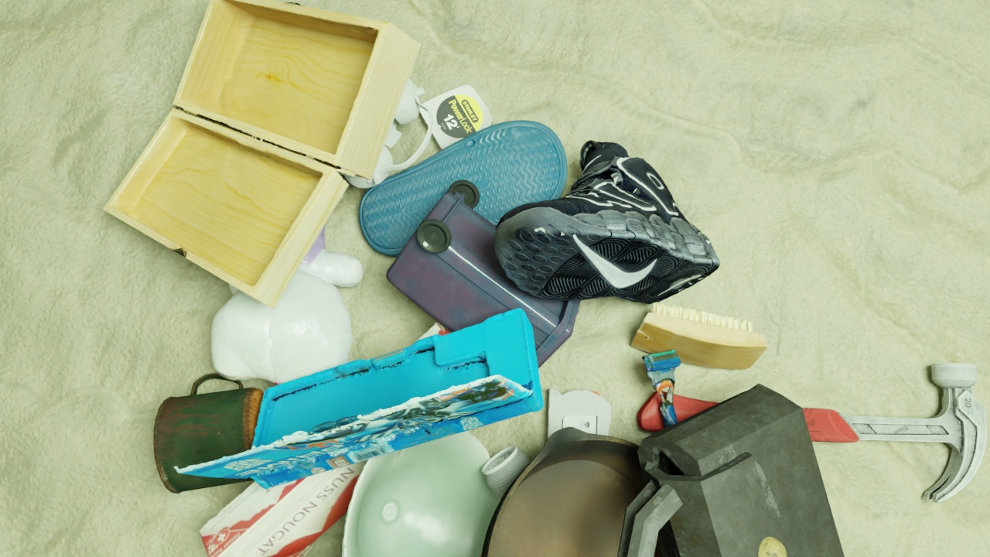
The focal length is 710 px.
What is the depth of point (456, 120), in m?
0.720
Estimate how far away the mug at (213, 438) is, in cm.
64.2
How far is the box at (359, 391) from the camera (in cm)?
54.1
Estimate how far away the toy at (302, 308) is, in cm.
66.4
